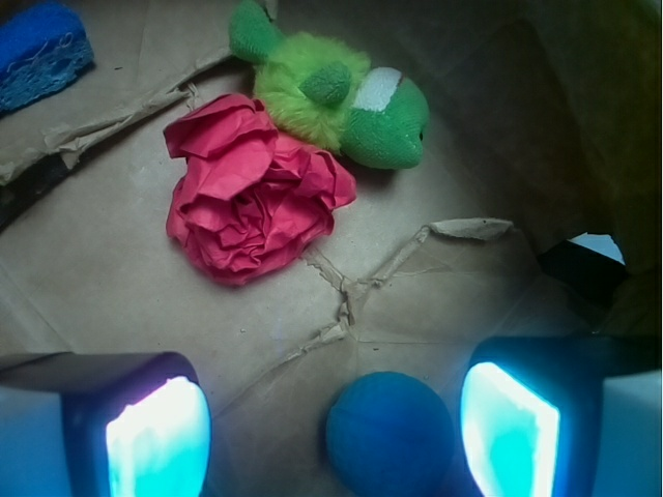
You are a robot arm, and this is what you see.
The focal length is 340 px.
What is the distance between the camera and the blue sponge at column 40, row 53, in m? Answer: About 0.104 meters
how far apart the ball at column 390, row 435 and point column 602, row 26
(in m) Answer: About 0.128 meters
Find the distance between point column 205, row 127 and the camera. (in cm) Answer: About 8.8 centimeters
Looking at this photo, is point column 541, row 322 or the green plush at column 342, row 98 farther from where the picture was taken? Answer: Point column 541, row 322
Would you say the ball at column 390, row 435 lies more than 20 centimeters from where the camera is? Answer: No
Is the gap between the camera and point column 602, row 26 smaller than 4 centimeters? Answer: No
